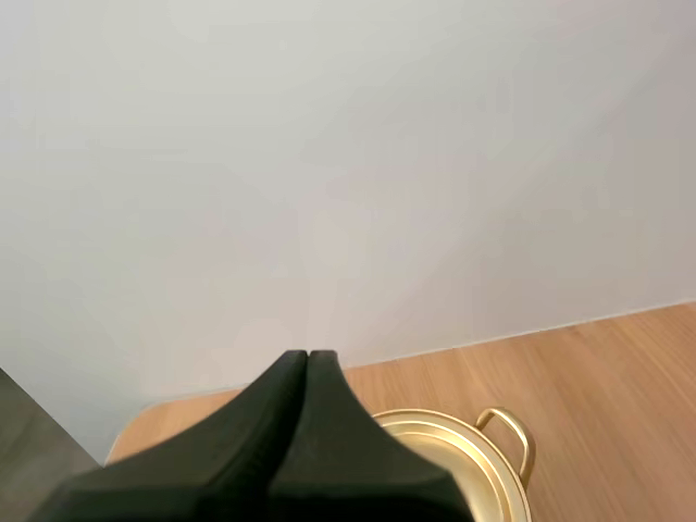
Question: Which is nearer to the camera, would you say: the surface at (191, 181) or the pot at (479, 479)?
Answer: The pot at (479, 479).

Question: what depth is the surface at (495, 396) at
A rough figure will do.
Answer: Approximately 17in.

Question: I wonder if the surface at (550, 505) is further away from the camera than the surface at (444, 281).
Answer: No.

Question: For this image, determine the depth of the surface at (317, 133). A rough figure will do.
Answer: Approximately 14in.

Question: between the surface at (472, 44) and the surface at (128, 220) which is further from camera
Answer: The surface at (128, 220).

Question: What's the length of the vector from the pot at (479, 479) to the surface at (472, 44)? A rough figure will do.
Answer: Approximately 13in.

